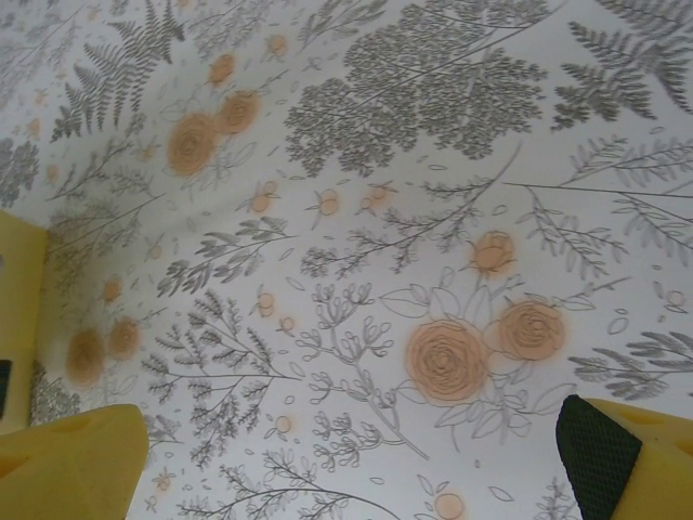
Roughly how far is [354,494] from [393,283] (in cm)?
10.8

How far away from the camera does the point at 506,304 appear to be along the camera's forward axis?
0.195m

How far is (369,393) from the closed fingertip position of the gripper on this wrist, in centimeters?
12.6

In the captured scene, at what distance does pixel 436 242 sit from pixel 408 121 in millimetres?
69

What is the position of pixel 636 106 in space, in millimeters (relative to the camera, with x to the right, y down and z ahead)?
(127, -68, 185)

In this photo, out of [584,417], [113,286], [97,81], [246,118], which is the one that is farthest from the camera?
[97,81]

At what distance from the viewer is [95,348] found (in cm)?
30.2

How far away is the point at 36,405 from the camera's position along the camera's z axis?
1.048 ft

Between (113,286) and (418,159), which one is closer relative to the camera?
(418,159)

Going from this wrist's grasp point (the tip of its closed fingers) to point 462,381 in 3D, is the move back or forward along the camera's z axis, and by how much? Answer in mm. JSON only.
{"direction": "forward", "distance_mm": 104}

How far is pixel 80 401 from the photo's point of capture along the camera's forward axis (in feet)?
0.985

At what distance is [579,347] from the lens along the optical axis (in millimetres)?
180

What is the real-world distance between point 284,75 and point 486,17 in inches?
4.87

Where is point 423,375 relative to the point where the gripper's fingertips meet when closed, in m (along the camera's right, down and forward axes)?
(0.035, 0.021, 0.112)

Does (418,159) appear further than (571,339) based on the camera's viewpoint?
Yes

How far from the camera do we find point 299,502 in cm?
22.2

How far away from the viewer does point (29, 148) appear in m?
0.373

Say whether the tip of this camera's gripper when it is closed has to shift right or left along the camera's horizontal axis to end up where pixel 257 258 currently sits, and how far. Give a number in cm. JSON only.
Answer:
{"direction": "left", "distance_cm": 5.7}

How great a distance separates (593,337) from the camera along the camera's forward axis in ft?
0.586

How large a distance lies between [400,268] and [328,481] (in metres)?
0.116

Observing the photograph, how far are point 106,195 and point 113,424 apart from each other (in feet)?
0.952

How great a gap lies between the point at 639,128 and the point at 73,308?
375mm

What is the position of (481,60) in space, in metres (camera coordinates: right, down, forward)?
(0.068, -0.103, 0.217)

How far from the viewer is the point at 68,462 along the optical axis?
0.068 m

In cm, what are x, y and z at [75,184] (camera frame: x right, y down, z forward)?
(-22.2, -6.1, 33.8)

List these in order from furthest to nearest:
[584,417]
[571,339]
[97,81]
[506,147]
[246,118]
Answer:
[97,81] → [246,118] → [506,147] → [571,339] → [584,417]

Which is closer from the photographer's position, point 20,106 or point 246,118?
point 246,118
